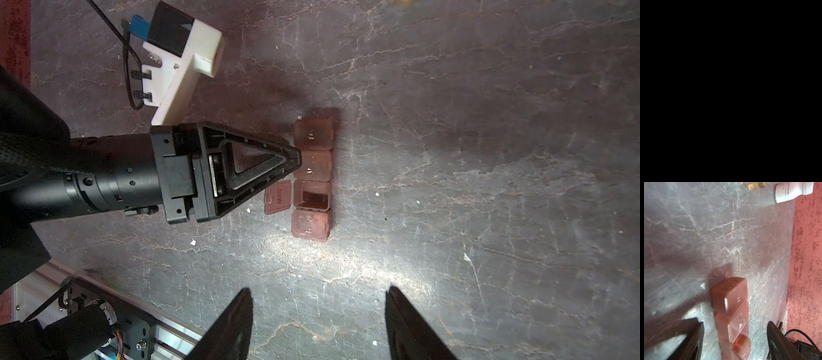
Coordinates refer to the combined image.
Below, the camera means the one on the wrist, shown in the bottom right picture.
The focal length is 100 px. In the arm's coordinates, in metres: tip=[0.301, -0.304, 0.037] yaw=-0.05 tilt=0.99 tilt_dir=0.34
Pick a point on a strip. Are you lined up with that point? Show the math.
Strip: at (733, 313)
Spot straight below the gripper: (727, 325)
Error right in the image: about 0.005 m
Error up in the image: about 0.010 m
Image right, in the arm's axes = (cos(yaw), sin(yaw)) = (cos(-0.05), sin(-0.05)) = (0.999, -0.050)
Image up, in the arm's axes = (-sin(yaw), cos(yaw)) = (0.050, 0.999)
Move = error right * image right + error up * image up = 0.005 * (0.999, -0.050) + 0.010 * (0.050, 0.999) = (0.005, 0.010) m
Target = tip + move = (0.301, -0.304) + (0.005, 0.010) = (0.306, -0.294) m
Distance to move = sqrt(0.005^2 + 0.010^2) = 0.011 m
Lined up (within 0.02 m)? 0.011 < 0.02, so yes
